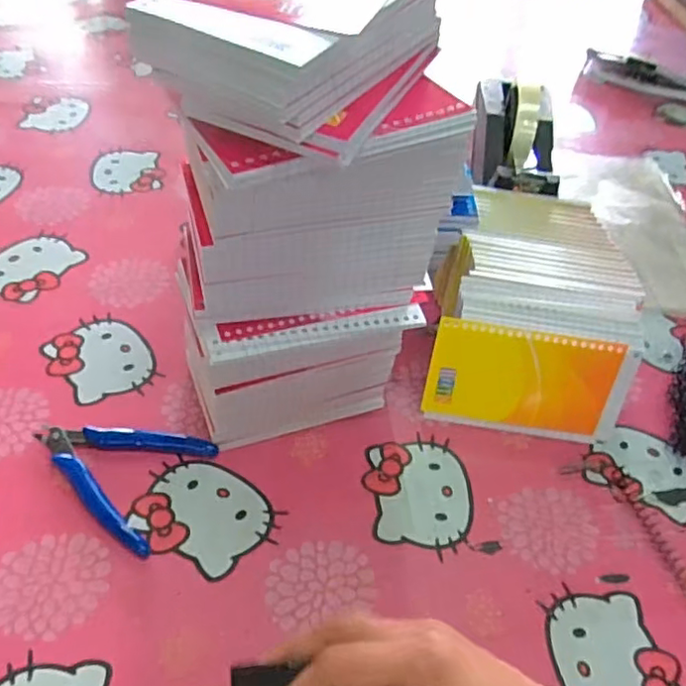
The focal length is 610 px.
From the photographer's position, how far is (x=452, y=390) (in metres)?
0.454

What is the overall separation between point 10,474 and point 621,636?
40.4 cm

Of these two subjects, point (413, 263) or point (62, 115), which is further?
point (62, 115)

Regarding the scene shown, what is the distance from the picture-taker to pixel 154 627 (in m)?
0.357

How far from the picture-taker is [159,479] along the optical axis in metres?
0.416

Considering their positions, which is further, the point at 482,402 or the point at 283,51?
the point at 482,402

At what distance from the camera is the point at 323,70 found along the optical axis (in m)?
0.243

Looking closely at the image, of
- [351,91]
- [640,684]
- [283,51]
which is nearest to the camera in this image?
[283,51]

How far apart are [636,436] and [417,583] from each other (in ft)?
0.707

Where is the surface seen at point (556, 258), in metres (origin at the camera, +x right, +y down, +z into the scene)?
(0.171, -0.068, 0.491)

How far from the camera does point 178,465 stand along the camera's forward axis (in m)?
0.425

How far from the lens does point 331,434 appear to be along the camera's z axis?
45.5 centimetres

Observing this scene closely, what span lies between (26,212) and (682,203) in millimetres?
692

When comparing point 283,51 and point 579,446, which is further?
point 579,446

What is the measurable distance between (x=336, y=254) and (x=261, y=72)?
12.2cm

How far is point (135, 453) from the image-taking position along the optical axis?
1.396ft

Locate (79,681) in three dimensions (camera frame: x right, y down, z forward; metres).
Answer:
(-0.144, 0.185, 0.335)

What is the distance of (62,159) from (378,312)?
1.500ft

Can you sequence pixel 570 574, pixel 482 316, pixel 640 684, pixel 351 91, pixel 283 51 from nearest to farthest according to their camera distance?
pixel 283 51
pixel 351 91
pixel 640 684
pixel 570 574
pixel 482 316

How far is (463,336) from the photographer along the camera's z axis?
1.413 feet

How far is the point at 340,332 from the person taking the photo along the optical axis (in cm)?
36.4

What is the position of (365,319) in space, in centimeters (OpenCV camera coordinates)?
(1.3, -1.4, 36.8)

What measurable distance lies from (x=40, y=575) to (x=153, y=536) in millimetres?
68
